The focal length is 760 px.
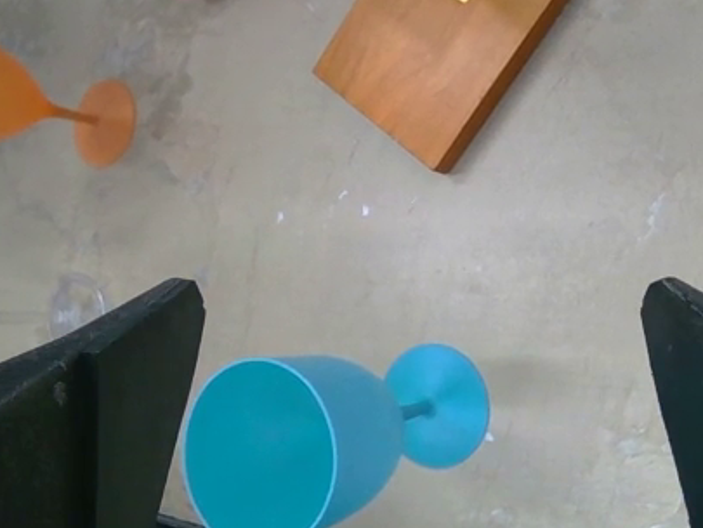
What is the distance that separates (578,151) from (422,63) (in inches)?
4.41

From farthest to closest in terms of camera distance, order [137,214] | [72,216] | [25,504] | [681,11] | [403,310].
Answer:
[72,216]
[137,214]
[403,310]
[681,11]
[25,504]

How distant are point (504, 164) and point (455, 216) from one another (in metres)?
0.045

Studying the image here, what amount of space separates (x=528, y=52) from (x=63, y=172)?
16.99 inches

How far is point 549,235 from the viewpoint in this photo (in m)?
0.431

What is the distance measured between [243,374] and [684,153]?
10.07 inches

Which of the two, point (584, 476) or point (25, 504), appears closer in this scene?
point (25, 504)

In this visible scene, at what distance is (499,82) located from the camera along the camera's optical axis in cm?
43.5

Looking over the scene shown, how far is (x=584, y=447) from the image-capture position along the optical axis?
416 millimetres

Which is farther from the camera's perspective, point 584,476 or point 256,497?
point 584,476

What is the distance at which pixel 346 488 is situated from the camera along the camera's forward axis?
32.1 cm

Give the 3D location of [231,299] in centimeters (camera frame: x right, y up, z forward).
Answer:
(-8.5, -2.5, 56.3)

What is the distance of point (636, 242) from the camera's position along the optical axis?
40.3 centimetres

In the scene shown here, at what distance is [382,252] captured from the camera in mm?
494

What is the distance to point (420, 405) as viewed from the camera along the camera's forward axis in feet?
1.520

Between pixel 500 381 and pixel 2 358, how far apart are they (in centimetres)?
47.7

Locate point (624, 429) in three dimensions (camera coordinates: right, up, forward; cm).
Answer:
(14.9, -9.0, 40.3)

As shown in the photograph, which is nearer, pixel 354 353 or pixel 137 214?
pixel 354 353

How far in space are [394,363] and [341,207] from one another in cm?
11.1

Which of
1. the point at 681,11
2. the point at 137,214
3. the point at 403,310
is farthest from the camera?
the point at 137,214

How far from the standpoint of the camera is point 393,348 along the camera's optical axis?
0.487 m

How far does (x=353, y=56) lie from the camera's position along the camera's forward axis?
48.8cm

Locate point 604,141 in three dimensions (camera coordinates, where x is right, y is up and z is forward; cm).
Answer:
(14.5, 7.0, 41.5)
